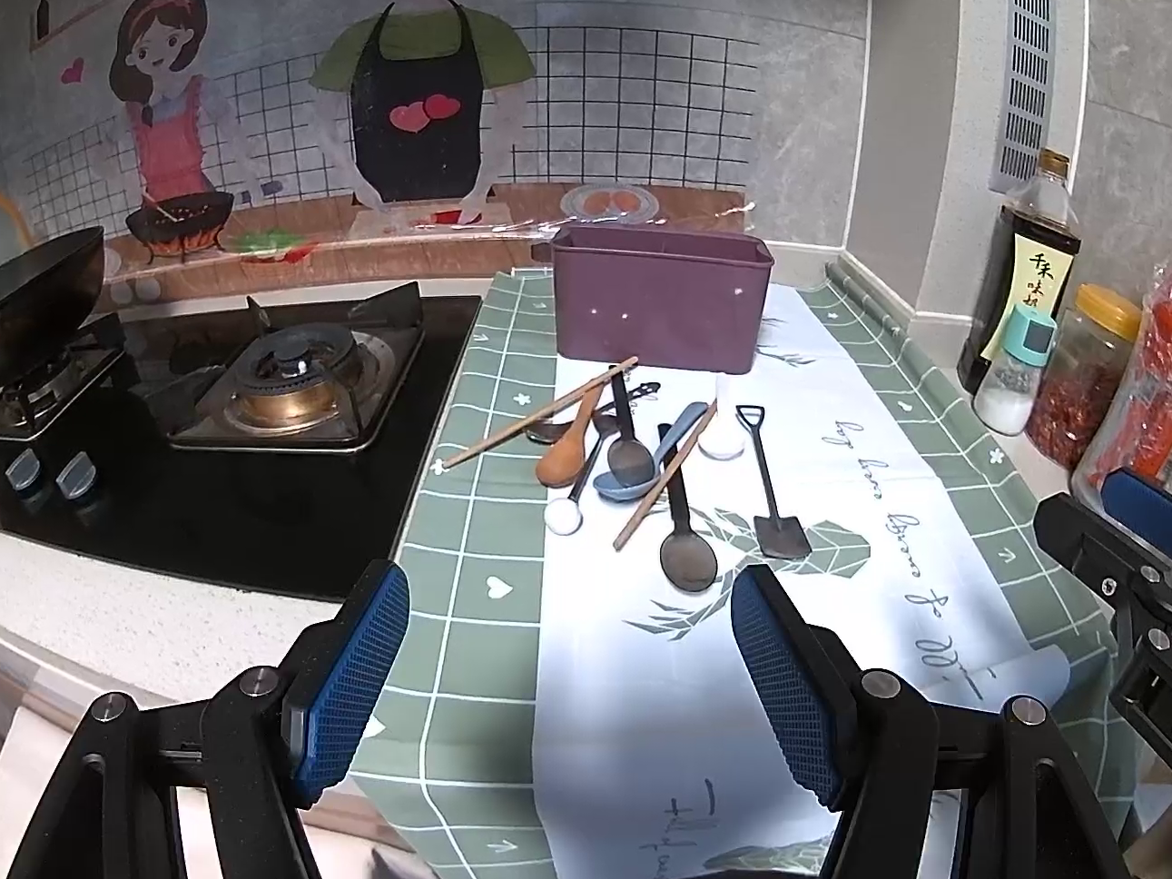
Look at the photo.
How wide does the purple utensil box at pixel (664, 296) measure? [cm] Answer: 18.0 cm.
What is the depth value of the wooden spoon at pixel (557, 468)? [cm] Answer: 37.1 cm.
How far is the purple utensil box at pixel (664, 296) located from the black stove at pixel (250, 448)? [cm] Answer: 36.1 cm.
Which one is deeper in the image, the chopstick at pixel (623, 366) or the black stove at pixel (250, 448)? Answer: The chopstick.
